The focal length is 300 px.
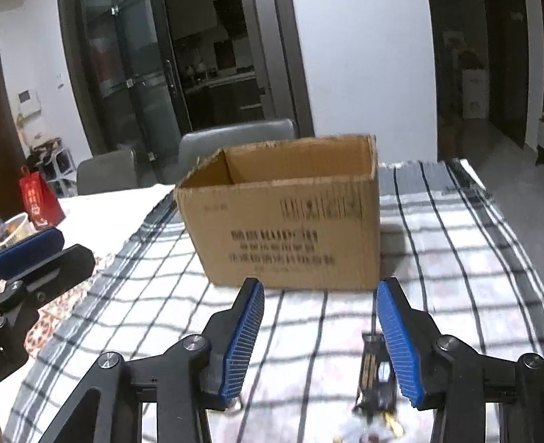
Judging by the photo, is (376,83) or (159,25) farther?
(159,25)

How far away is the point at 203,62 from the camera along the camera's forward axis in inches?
139.78

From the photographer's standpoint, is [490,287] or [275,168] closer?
[490,287]

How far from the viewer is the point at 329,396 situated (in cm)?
25.2

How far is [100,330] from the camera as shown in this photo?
391 mm

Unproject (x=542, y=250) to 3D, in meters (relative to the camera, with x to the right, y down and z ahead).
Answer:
(1.344, 0.178, 1.073)

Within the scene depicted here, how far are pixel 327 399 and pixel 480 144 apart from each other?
2.780m

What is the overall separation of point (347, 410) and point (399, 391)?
0.170ft

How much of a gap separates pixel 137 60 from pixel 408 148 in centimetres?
162.3

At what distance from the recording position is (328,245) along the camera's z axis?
0.320 m

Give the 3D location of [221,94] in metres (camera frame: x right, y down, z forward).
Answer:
(-0.646, -1.497, 3.379)

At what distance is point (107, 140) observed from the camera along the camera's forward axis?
6.260 feet

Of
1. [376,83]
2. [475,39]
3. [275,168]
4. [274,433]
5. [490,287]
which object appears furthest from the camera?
[475,39]

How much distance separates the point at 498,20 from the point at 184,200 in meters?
3.271

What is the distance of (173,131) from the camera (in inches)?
68.21

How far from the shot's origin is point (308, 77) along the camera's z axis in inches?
49.48

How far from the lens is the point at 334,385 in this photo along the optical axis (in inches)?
10.26

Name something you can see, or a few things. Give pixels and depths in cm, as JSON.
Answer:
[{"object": "dark snack packet", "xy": [378, 376], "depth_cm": 24.6}]
